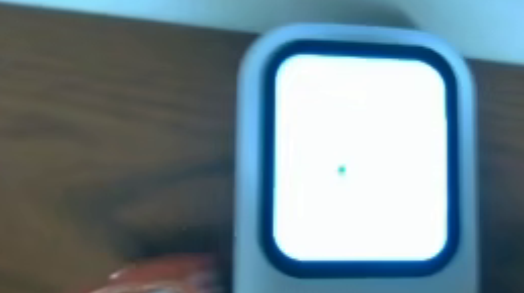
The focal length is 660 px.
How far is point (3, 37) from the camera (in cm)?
31.5
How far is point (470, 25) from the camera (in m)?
0.327
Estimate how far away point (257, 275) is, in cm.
22.1
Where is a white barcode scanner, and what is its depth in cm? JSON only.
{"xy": [355, 102], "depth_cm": 23.7}
